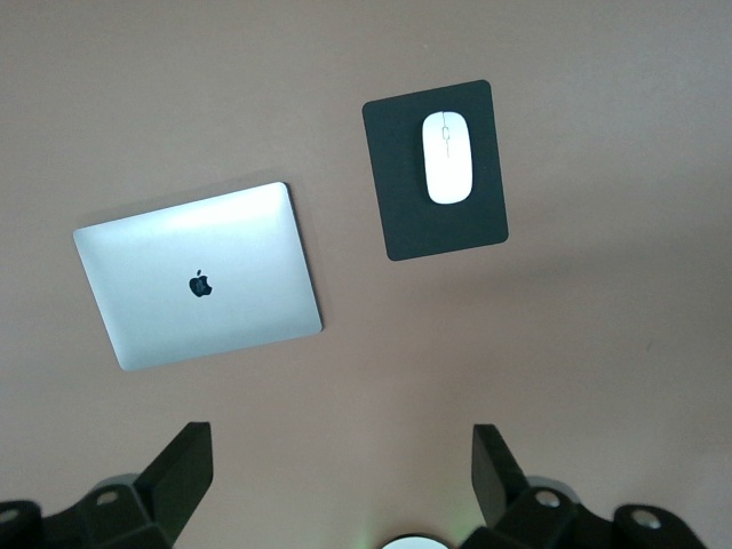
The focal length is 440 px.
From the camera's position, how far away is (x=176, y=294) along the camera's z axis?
0.617 metres

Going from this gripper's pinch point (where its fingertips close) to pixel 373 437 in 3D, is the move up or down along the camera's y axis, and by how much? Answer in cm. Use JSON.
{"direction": "down", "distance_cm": 17.6}

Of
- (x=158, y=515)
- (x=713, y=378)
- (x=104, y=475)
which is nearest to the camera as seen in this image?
(x=158, y=515)

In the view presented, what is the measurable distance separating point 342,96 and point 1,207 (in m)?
0.493

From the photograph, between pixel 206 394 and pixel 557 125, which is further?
pixel 206 394

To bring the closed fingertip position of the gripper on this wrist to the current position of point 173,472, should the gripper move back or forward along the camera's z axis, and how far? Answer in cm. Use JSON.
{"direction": "back", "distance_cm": 4.3}

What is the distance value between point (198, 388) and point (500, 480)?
24.47 inches

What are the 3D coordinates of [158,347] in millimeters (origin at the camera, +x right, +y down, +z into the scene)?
(-305, 98, 636)

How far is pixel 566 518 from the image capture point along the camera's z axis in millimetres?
98

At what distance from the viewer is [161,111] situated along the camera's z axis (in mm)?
574

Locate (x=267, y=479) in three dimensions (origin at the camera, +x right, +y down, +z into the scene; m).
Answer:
(-0.160, 0.312, 0.687)

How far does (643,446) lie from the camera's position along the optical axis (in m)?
0.658

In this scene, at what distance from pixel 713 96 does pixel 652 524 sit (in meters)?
0.655

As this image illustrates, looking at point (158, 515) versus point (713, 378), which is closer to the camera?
point (158, 515)

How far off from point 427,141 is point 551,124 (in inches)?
6.52

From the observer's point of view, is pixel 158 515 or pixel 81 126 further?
pixel 81 126

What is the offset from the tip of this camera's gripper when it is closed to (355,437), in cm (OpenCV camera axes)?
(-1.2, 17.6, 50.4)

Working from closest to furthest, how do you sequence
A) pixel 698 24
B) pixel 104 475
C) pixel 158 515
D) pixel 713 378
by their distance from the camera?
pixel 158 515 < pixel 698 24 < pixel 713 378 < pixel 104 475

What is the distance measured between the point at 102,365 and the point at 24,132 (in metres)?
0.336

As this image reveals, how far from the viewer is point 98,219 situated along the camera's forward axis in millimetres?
606

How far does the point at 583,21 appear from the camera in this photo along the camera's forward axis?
1.767 feet

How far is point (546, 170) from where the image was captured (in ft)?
1.896

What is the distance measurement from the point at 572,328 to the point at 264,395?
17.88 inches

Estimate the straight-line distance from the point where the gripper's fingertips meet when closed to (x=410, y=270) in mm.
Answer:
457

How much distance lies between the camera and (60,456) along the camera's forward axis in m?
0.688

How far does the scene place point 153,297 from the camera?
24.37 inches

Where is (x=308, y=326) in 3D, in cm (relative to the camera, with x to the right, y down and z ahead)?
(-8.6, 6.6, 62.2)
